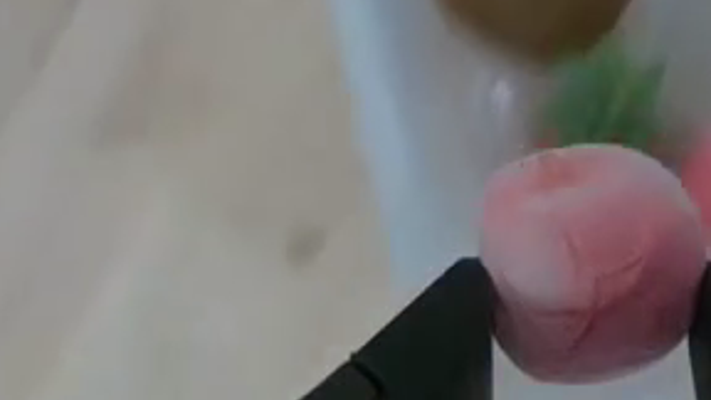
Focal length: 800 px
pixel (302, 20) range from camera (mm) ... 228
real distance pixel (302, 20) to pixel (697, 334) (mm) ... 159
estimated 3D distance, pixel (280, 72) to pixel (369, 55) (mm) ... 25
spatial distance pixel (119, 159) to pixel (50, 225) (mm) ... 28
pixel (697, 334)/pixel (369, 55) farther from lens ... pixel (369, 55)
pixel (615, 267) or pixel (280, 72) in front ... pixel (615, 267)
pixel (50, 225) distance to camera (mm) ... 249
